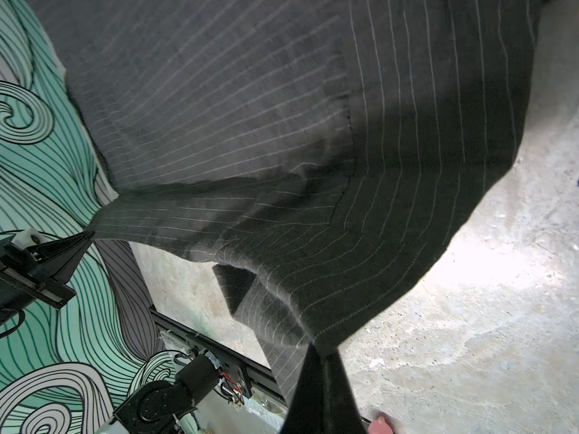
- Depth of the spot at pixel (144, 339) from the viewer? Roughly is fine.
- 71 centimetres
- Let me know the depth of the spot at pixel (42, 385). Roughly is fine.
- 58 centimetres
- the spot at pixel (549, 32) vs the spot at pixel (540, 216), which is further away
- the spot at pixel (540, 216)
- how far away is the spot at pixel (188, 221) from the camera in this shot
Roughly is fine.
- 28 centimetres
